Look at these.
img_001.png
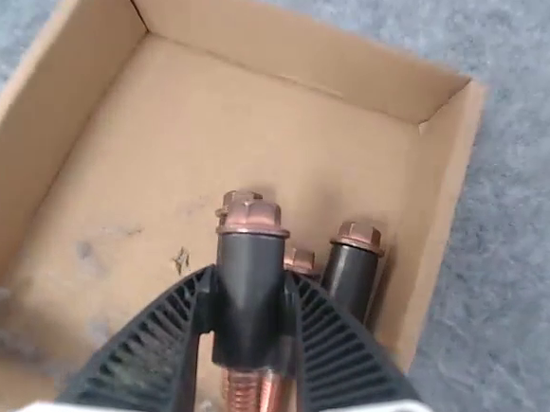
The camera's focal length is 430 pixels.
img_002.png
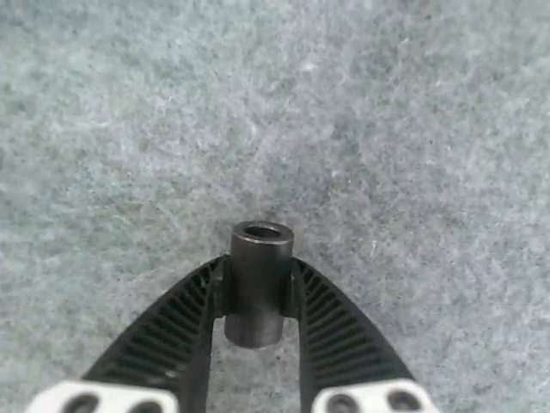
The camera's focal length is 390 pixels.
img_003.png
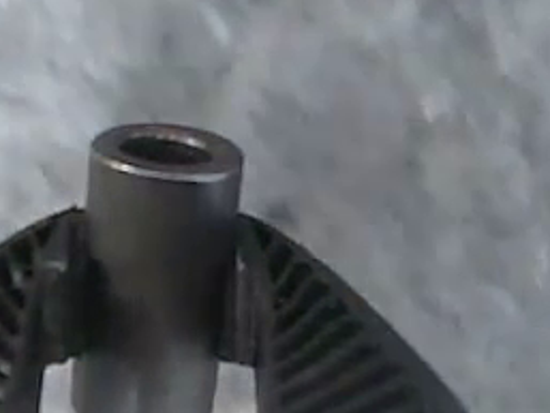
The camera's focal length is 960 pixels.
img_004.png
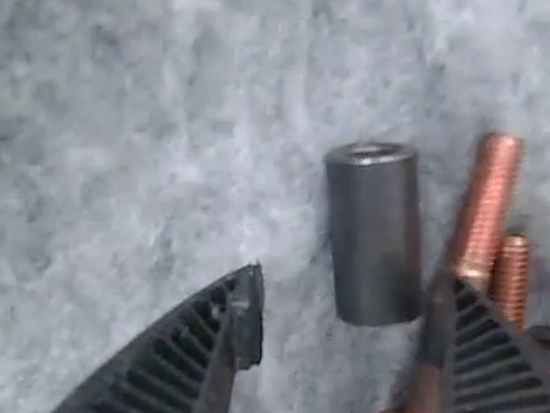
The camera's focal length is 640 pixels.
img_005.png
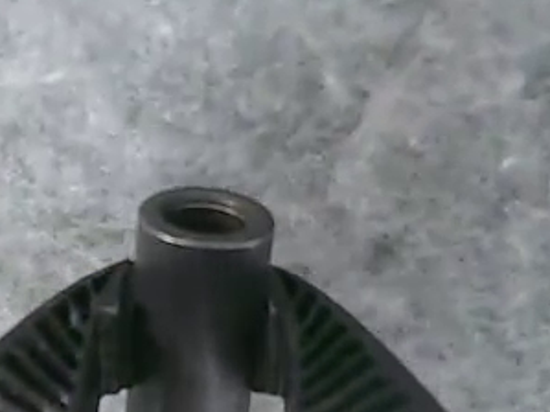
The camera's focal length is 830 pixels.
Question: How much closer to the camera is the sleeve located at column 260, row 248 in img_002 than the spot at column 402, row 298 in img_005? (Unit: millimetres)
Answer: 32

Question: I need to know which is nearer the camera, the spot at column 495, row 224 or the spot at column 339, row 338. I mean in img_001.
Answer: spot at column 339, row 338

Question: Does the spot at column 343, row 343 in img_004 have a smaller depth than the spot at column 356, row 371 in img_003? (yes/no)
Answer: no

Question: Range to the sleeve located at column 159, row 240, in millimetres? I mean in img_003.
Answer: 114

